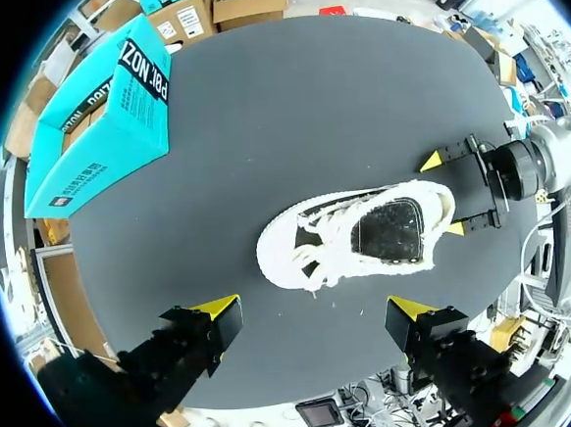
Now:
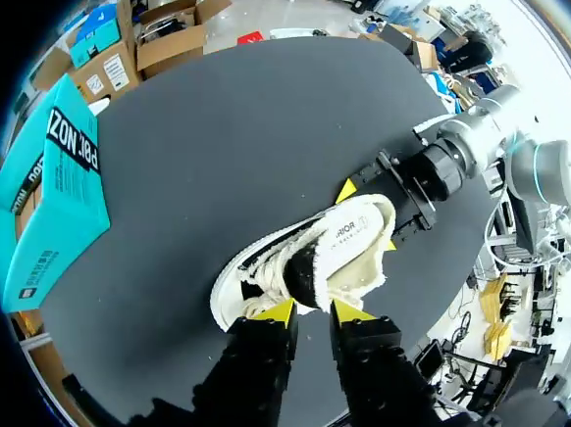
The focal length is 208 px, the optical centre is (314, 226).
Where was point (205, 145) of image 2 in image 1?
[284, 96]
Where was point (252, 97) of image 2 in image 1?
[338, 63]
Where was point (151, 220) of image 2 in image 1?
[213, 154]
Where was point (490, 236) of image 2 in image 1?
[524, 272]
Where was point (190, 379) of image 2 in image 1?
hidden
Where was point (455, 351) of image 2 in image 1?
hidden
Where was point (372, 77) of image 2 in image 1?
[455, 76]
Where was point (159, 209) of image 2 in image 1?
[224, 145]
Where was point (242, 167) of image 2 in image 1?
[317, 126]
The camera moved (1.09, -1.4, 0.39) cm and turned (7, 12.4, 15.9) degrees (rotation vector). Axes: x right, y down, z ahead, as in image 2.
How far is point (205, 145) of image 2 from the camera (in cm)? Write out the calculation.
Match in image 1: (284, 96)
Lens distortion: too large to triangulate
Depth by eye ≈ 24.6 cm
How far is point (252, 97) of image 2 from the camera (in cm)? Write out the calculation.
Match in image 1: (338, 63)
Lens distortion: too large to triangulate
Depth by eye ≈ 27.6 cm
